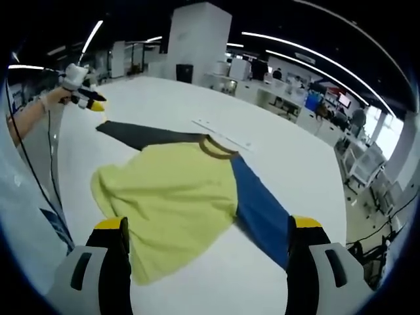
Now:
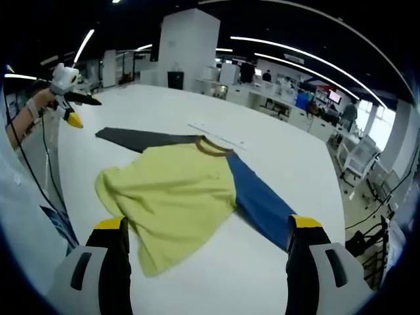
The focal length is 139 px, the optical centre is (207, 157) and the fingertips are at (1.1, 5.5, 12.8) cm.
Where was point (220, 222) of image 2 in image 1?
[218, 233]
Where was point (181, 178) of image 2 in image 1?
[180, 182]
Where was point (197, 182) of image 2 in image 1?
[197, 188]
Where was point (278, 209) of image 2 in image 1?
[280, 221]
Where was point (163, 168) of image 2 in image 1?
[162, 169]
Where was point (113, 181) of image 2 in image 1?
[108, 182]
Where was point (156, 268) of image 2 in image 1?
[147, 277]
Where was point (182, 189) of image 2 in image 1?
[180, 194]
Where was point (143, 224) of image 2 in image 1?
[136, 231]
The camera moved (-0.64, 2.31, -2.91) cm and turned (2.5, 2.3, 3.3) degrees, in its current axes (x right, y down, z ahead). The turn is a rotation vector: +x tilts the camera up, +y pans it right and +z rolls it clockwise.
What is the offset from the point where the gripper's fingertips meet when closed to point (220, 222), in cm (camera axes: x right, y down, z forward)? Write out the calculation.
Same point in image 1: (218, 233)
Lens distortion: too large to triangulate
Depth ≈ 26.1 cm
Right of the camera ≈ 2.5 cm
Down from the camera ≈ 13.2 cm
From the fingertips = (right, down, depth) - fingertips = (2.5, 13.2, 26.1) - (1.1, 5.5, 12.8) = (1.4, 7.7, 13.3) cm
Between the fingers? no
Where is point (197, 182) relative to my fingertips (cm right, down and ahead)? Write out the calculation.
Same point in image 1: (197, 188)
Lens distortion: small
With the camera's turn undone = (197, 188) rotated by (-2.5, -2.3, -3.3) degrees = (193, 195)
Parallax in y = 195 - 182 = 13 px
Pixels from centre = 195 - 157 = 38 px
Depth = (focal length × move down - pixels from centre × move ahead) / parallax = (139 × 2.31 - 38 × (-2.91)) / 13 = (321.09 - (-110.58)) / 13 = 431.67 / 13 = 33.2 cm
Right of the camera ≈ -2.5 cm
Down from the camera ≈ 6.1 cm
From the fingertips = (right, down, depth) - fingertips = (-2.5, 6.1, 33.2) - (1.1, 5.5, 12.8) = (-3.6, 0.6, 20.4) cm
Between the fingers? no
